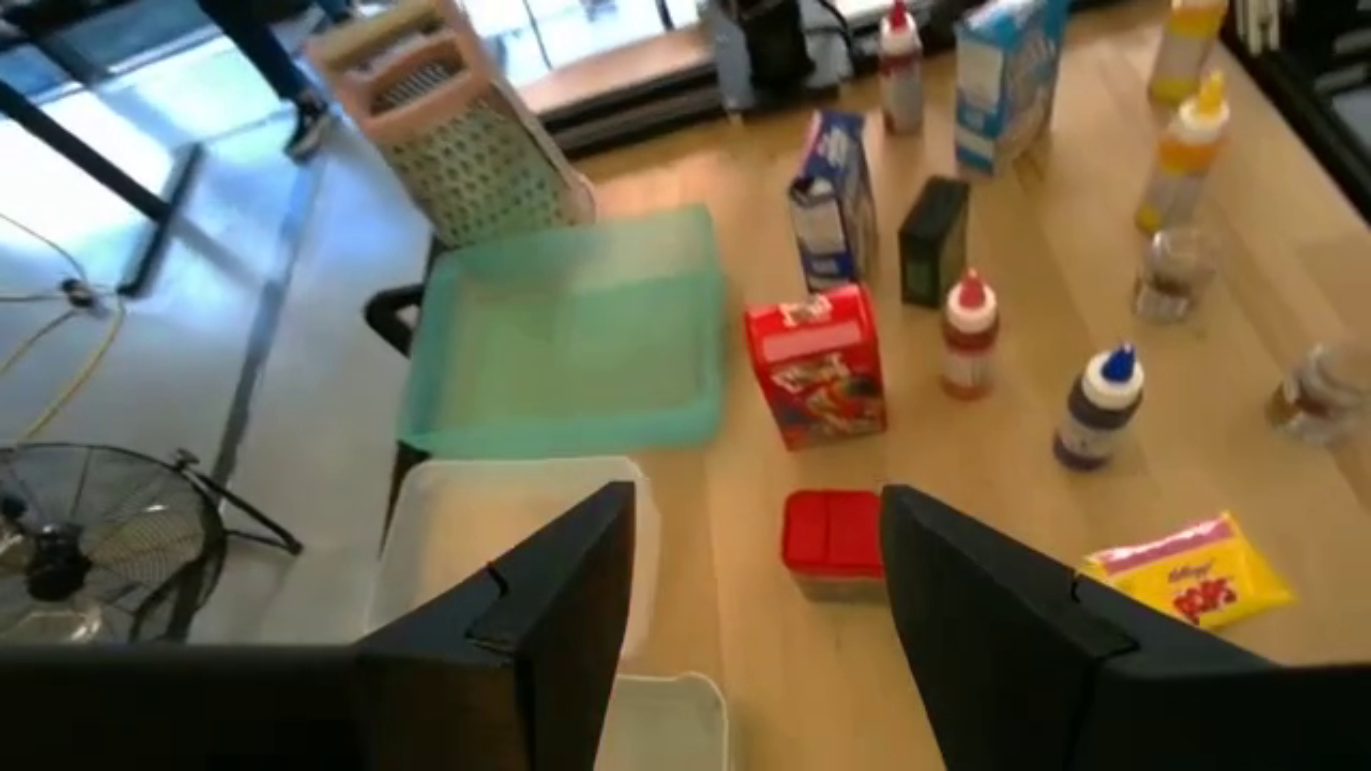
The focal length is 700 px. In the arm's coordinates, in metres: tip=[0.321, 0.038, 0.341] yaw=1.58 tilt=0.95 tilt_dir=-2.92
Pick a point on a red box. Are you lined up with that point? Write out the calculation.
Red box: at (810, 339)
Going straight down, the gripper lands at: (884, 743)
Error right in the picture: about -0.006 m
Error up in the picture: about 0.196 m
Picture right, in the arm's axes = (cos(yaw), sin(yaw)) = (cos(1.58), sin(1.58)) = (-0.009, 1.000)
Picture up, in the arm's axes = (-sin(yaw), cos(yaw)) = (-1.000, -0.009)
Move = error right * picture right + error up * picture up = -0.006 * (-0.009, 1.000) + 0.196 * (-1.000, -0.009) = (-0.196, -0.008) m
New position = tip + move = (0.321, 0.038) + (-0.196, -0.008) = (0.125, 0.030) m
Length of the move = sqrt((-0.196)^2 + (-0.008)^2) = 0.196 m
Lined up (within 0.02 m)? 0.196 >= 0.02, so no
